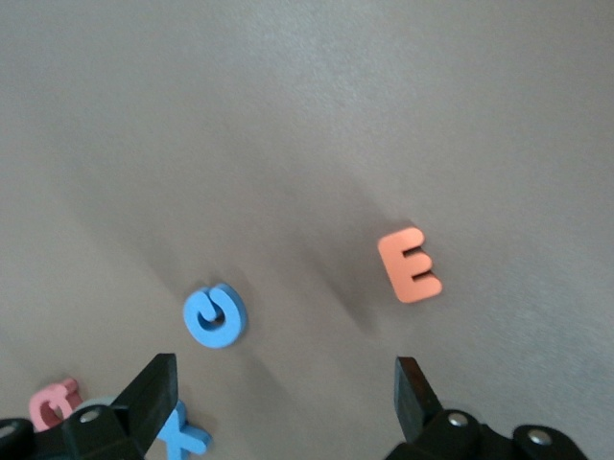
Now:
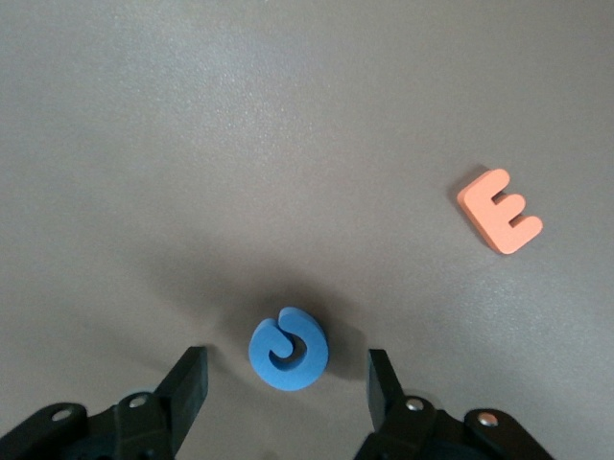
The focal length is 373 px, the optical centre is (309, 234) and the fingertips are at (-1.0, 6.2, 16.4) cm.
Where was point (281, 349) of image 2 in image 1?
[207, 314]
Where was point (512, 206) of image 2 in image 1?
[419, 264]
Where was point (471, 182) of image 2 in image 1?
[388, 234]
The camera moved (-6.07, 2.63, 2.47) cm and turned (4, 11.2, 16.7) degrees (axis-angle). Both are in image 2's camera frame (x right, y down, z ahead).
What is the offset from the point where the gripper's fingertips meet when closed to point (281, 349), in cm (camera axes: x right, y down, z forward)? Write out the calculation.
In image 1: (207, 314)
Lens distortion: small
Without the rotation = (207, 314) rotated by (-4, -11.2, -16.7) degrees = (156, 388)
Disparity in x = 156 - 281 = -125 px
Pixels from centre = 156 - 309 = -153 px
Depth = (focal length * move right - pixels from centre * move ahead) / disparity = (373 * (-6.07) - (-153) * 2.47) / (-125) = (-2264.11 - (-377.91)) / (-125) = -1886.2 / (-125) = 15.1 cm
Right of the camera = (x - centre x) * depth / focal length = (281 - 309) * 15.1 / 373 = -1.1 cm
Down from the camera = (y - centre y) * depth / focal length = (349 - 234) * 15.1 / 373 = 4.7 cm
From the fingertips = (right, down, depth) - fingertips = (-1.1, 4.7, 15.1) - (-1.0, 6.2, 16.4) = (-0.1, -1.5, -1.3) cm
Would closing now pinch that exact spot? maybe
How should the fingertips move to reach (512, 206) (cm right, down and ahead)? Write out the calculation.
In image 1: (419, 264)
Lens distortion: small
Without the rotation = (419, 264) rotated by (-4, -11.2, -16.7) degrees = (352, 267)
Disparity in x = 352 - 512 = -160 px
Pixels from centre = 352 - 309 = 43 px
Depth = (focal length * move right - pixels from centre * move ahead) / disparity = (373 * (-6.07) - 43 * 2.47) / (-160) = (-2264.11 - 106.21) / (-160) = -2370.32 / (-160) = 14.8 cm
Right of the camera = (x - centre x) * depth / focal length = (512 - 309) * 14.8 / 373 = 8.1 cm
Down from the camera = (y - centre y) * depth / focal length = (206 - 234) * 14.8 / 373 = -1.1 cm
From the fingertips = (right, down, depth) - fingertips = (8.1, -1.1, 14.8) - (-1.0, 6.2, 16.4) = (9.1, -7.3, -1.6) cm
Would closing now pinch that exact spot? no
